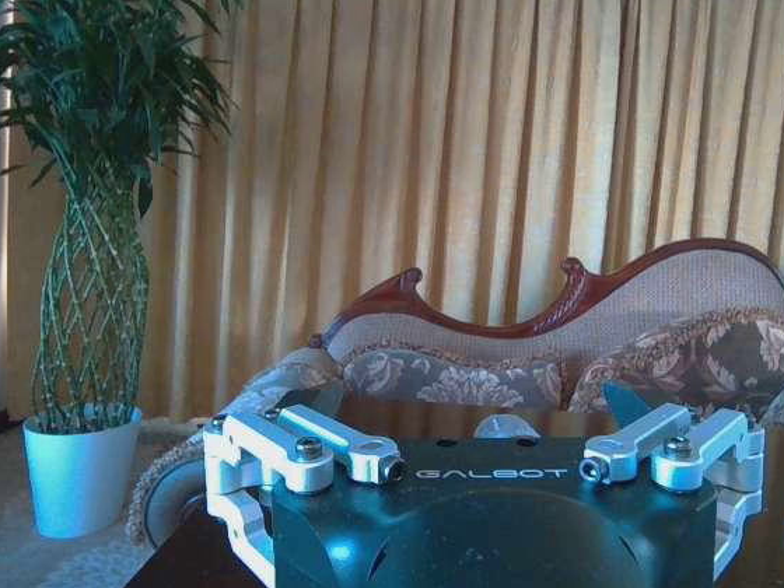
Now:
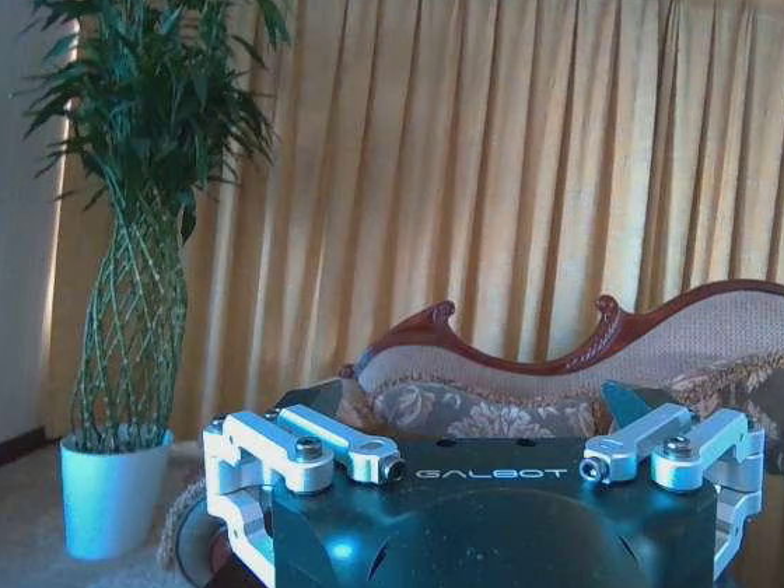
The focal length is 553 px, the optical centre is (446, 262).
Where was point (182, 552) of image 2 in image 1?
[151, 524]
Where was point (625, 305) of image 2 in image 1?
[590, 267]
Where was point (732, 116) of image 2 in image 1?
[694, 77]
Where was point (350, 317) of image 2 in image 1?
[318, 287]
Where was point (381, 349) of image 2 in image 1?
[350, 318]
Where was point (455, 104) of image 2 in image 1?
[418, 68]
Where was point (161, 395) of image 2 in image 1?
[127, 373]
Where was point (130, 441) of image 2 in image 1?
[97, 420]
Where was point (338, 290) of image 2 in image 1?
[304, 261]
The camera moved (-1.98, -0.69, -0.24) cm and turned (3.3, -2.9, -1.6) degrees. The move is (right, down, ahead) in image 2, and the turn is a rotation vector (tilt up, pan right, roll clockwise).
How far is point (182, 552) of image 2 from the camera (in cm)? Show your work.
In image 1: (151, 524)
Lens distortion: small
Without the rotation = (151, 524) rotated by (-3.3, 2.9, 1.6) degrees = (171, 549)
Disparity in x = 171 - 182 = -11 px
Pixels from centre = 171 - 446 = -275 px
Depth = (focal length * move right - pixels from centre * move ahead) / disparity = (553 * (-1.98) - (-275) * (-0.24)) / (-11) = (-1094.94 - 66) / (-11) = -1160.94 / (-11) = 105.5 cm
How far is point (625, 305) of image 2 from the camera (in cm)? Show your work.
In image 1: (590, 267)
Lens distortion: small
Without the rotation = (590, 267) rotated by (-3.3, 2.9, 1.6) degrees = (620, 304)
Disparity in x = 620 - 625 = -5 px, too small to triangulate
Depth ≈ 237.7 cm
